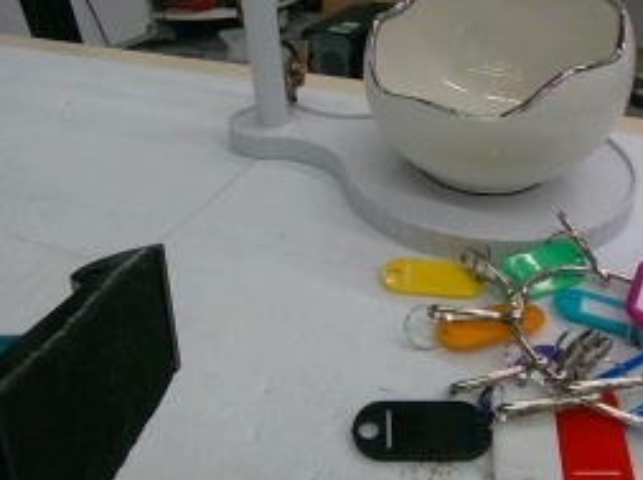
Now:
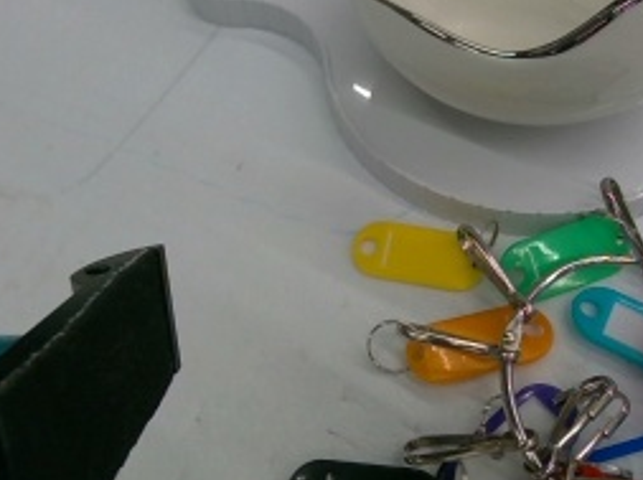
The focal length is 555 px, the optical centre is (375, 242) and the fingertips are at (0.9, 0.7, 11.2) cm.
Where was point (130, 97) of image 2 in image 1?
[187, 198]
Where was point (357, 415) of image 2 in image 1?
[402, 377]
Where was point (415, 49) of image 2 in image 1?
[427, 124]
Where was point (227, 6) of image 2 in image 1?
[264, 142]
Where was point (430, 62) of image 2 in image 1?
[437, 132]
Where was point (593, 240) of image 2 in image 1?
[560, 256]
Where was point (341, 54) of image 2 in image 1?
[357, 164]
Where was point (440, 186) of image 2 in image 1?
[444, 228]
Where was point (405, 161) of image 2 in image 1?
[415, 215]
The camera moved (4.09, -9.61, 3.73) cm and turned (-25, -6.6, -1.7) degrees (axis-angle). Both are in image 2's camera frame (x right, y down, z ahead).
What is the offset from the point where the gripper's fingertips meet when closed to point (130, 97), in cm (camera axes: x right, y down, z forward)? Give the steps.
Same point in image 1: (187, 198)
Lens distortion: small
Without the rotation = (187, 198) rotated by (25, 6.6, 1.7) degrees = (241, -72)
Parallax in y = -72 − 97 = -169 px
Pixels from centre = -72 − 242 = -314 px
Depth = (focal length × move down − pixels from centre × move ahead) ÷ parallax = (555 × (-9.61) − (-314) × 3.73) ÷ (-169) = (-5333.55 − (-1171.22)) ÷ (-169) = -4162.33 ÷ (-169) = 24.6 cm
Right of the camera = (x − centre x) × depth ÷ focal length = (130 − 375) × 24.6 ÷ 555 = -10.9 cm
Down from the camera = (y − centre y) × depth ÷ focal length = (97 − 242) × 24.6 ÷ 555 = -6.4 cm
Offset = (right, down, depth) − fingertips = (-10.9, -6.4, 24.6) − (0.9, 0.7, 11.2) = (-11.8, -7.1, 13.4) cm
Between the fingers? no
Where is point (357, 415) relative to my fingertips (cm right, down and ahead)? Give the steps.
Same point in image 1: (402, 377)
Lens distortion: small
Without the rotation = (402, 377) rotated by (25, 6.6, 1.7) degrees = (467, 132)
Parallax in y = 132 − 415 = -283 px
Pixels from centre = 132 − 242 = -110 px
Depth = (focal length × move down − pixels from centre × move ahead) ÷ parallax = (555 × (-9.61) − (-110) × 3.73) ÷ (-283) = (-5333.55 − (-410.3)) ÷ (-283) = -4923.25 ÷ (-283) = 17.4 cm
Right of the camera = (x − centre x) × depth ÷ focal length = (357 − 375) × 17.4 ÷ 555 = -0.6 cm
Down from the camera = (y − centre y) × depth ÷ focal length = (415 − 242) × 17.4 ÷ 555 = 5.4 cm
Offset = (right, down, depth) − fingertips = (-0.6, 5.4, 17.4) − (0.9, 0.7, 11.2) = (-1.5, 4.7, 6.2) cm
Between the fingers? no
